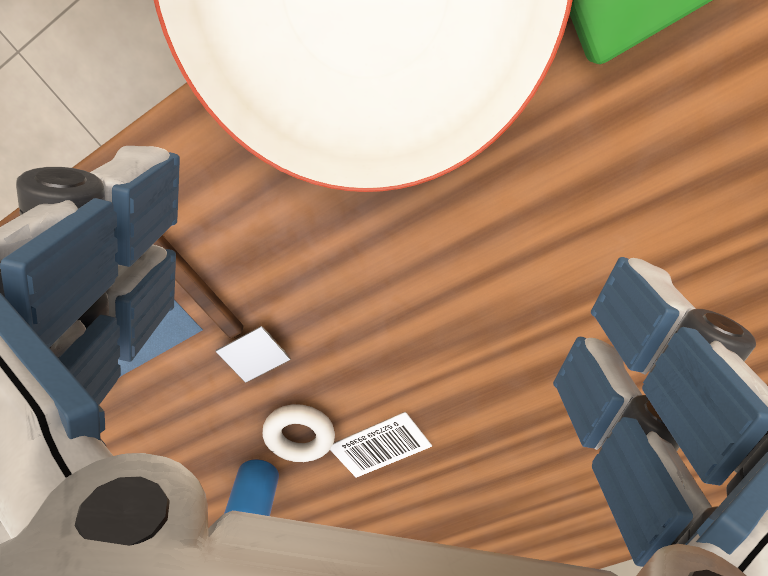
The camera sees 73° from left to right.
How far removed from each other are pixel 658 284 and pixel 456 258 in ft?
1.339

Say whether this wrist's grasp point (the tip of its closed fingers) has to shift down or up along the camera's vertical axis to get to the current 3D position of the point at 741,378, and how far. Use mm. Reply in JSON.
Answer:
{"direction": "down", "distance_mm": 20}

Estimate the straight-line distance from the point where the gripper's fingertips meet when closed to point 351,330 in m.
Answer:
0.441

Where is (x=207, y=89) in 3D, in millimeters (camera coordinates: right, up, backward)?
(-140, 157, -407)

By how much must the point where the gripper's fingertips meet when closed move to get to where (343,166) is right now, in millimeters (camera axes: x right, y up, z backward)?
(-37, 104, -299)

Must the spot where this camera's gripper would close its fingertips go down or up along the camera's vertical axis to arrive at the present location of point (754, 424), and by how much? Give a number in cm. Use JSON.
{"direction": "down", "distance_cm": 2.6}

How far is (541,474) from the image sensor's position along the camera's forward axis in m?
0.700

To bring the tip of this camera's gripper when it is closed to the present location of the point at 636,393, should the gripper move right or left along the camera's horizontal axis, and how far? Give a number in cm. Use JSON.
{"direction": "right", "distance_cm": 6.6}

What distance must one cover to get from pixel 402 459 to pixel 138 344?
0.606 metres

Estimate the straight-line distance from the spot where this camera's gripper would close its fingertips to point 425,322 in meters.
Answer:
0.433

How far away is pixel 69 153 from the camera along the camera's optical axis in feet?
4.268

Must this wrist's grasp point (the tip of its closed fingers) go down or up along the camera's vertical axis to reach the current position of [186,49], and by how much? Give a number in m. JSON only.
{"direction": "up", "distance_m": 0.181}

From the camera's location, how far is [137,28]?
1155 millimetres

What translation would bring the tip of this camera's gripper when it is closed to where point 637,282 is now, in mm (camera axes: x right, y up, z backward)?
(64, 0, 16)

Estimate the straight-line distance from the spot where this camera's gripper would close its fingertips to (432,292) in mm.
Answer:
412

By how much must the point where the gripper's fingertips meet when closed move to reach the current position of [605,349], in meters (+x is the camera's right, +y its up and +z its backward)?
(0.064, -0.020, -0.002)

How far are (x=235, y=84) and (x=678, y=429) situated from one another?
1.373 feet

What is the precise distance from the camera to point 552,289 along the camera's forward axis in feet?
1.815

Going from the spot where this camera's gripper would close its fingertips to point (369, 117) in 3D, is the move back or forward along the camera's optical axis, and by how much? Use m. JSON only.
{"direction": "forward", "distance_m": 0.302}

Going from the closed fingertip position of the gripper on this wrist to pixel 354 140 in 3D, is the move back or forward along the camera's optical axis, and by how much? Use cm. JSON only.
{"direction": "forward", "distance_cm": 30.7}
